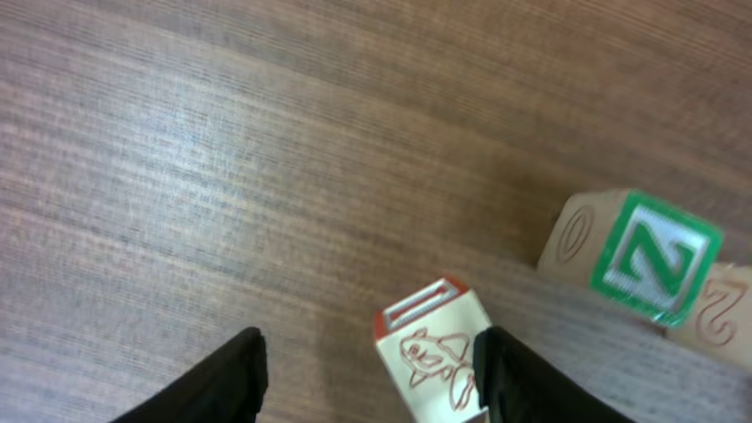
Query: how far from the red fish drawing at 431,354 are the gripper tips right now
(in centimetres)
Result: 1.8
